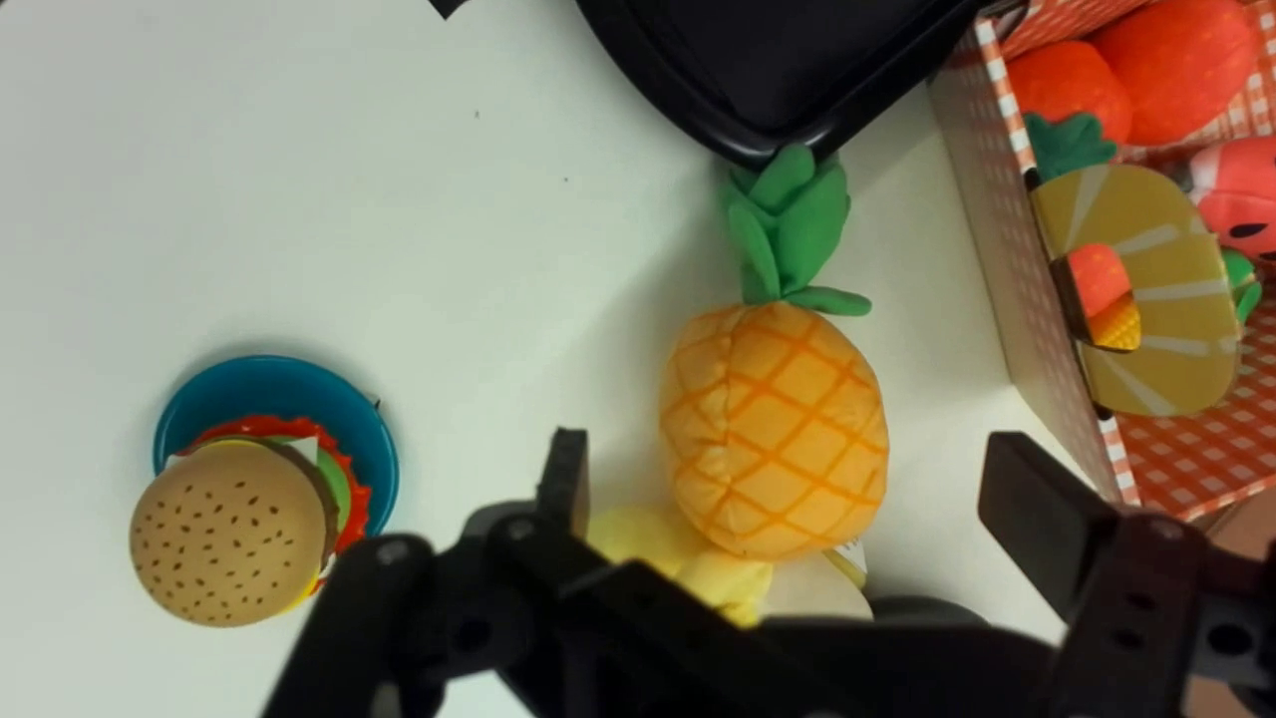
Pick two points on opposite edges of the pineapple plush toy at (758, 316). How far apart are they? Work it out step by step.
Real size ≈ 14.8 cm
Edge pixels: (739, 171), (790, 556)
Size in pixels = √((790 − 739)² + (556 − 171)²) = 388 px
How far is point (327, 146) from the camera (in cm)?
29.3
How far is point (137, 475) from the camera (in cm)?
32.0
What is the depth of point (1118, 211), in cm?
19.9
